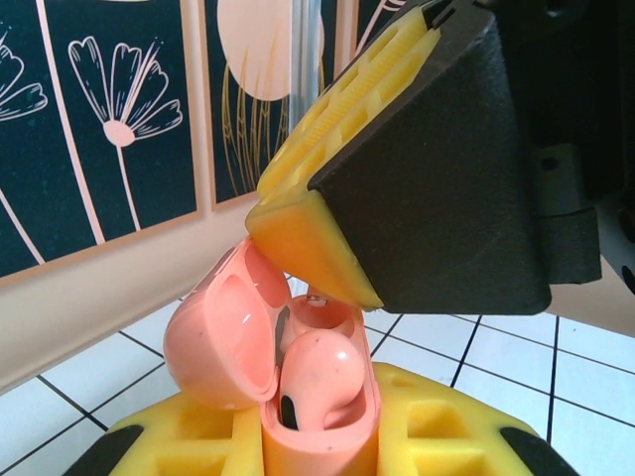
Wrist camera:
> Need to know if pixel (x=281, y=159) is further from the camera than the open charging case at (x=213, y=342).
Yes.
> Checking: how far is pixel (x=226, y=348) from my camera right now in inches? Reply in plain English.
Estimated at 2.6 inches.
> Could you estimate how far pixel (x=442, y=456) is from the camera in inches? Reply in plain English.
Close to 2.4 inches.
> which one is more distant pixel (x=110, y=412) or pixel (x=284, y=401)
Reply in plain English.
I think pixel (x=110, y=412).
